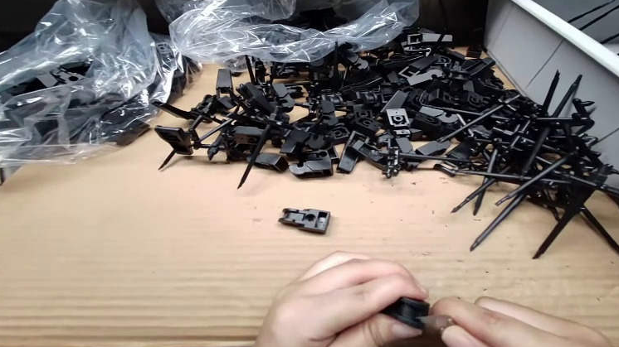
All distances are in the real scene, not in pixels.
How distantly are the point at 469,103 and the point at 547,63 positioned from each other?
4.08 inches

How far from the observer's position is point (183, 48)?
10.02 inches

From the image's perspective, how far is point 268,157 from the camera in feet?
0.83

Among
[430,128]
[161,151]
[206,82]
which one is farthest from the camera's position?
[206,82]

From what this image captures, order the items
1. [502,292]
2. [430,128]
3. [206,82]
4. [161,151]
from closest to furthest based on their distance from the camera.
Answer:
[502,292] < [430,128] < [161,151] < [206,82]

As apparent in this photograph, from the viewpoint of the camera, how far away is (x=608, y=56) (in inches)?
6.19

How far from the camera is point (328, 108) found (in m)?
0.23

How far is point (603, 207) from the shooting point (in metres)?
0.21

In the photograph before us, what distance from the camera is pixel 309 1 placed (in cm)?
34.2

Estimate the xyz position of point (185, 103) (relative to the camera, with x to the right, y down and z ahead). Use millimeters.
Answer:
(-159, -120, 341)

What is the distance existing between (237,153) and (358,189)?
0.13m

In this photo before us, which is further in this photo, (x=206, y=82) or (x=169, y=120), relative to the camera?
(x=206, y=82)

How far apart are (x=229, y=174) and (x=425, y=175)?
0.610 ft

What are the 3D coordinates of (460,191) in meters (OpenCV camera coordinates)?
(0.133, 0.022, 0.232)

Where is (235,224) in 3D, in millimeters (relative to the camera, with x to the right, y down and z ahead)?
(-59, 53, 245)

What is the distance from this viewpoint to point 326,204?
242mm

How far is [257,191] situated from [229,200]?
0.03 meters

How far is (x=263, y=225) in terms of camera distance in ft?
0.79

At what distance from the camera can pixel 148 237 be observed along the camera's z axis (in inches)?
9.80

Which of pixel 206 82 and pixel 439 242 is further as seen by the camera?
pixel 206 82

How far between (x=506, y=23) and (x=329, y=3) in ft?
0.86

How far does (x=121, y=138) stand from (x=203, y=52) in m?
0.15

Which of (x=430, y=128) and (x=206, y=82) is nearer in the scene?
(x=430, y=128)
